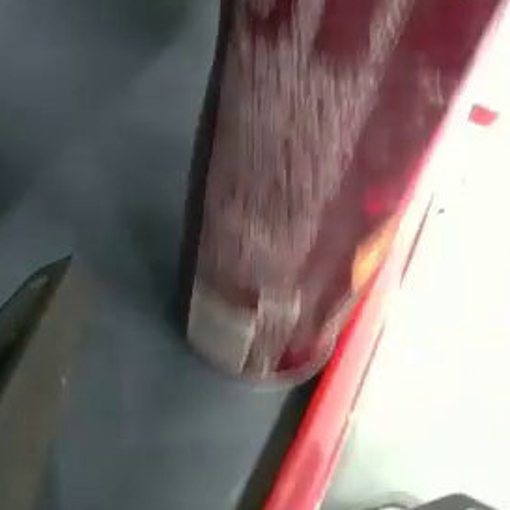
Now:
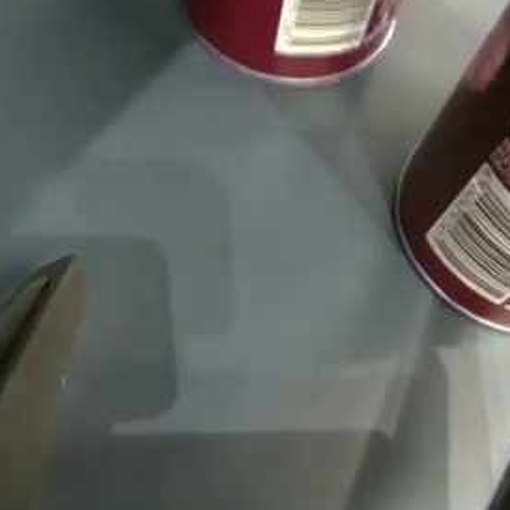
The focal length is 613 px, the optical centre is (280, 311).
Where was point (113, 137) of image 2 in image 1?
out of view
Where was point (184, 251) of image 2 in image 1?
hidden
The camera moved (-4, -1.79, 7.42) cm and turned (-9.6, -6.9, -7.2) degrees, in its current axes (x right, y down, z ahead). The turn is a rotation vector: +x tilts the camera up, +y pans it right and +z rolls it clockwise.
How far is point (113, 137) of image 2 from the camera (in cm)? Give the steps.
In image 1: out of view, so can't triangulate
Depth: about 16.0 cm
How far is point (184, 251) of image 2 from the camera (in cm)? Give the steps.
In image 1: hidden, so can't triangulate
Depth: about 15.1 cm
